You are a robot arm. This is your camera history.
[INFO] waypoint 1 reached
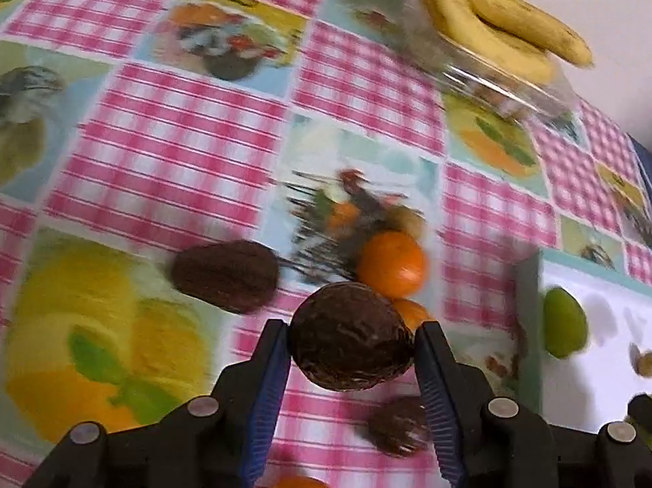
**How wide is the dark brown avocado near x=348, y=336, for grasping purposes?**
around 1.3 in

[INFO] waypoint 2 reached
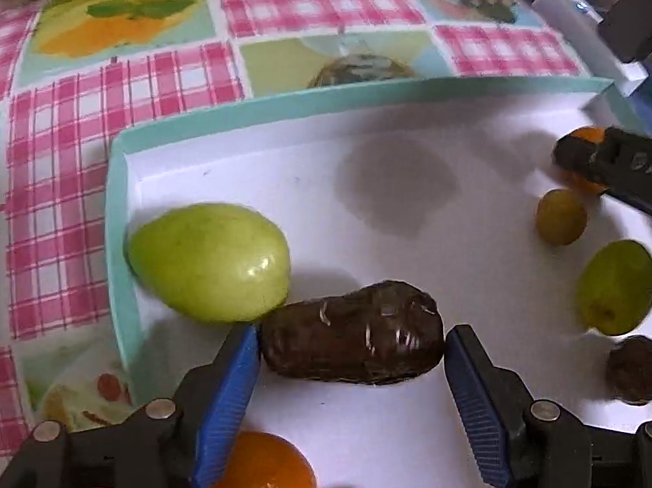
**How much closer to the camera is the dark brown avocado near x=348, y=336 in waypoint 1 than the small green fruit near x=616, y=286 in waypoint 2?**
1.6 in

